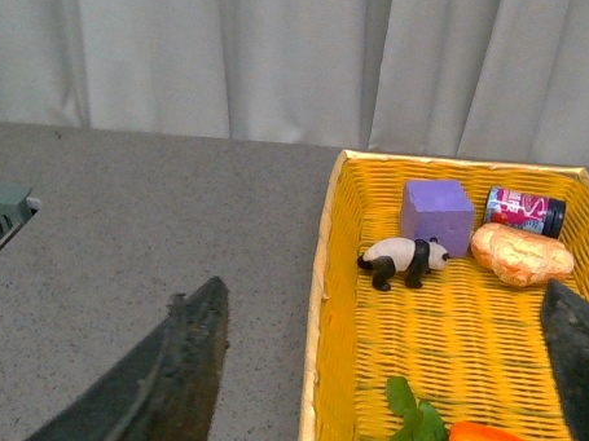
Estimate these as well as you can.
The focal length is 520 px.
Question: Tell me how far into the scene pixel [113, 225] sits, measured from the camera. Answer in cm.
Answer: Around 57.7 cm.

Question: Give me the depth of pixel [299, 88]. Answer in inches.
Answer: Estimated at 27.0 in.

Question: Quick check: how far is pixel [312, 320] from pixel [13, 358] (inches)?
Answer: Approximately 9.8 in.

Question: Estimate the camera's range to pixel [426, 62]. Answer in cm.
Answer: Depth: 63.3 cm.

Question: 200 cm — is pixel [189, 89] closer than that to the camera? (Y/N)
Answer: Y.

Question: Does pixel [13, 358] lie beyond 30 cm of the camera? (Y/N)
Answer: Y.

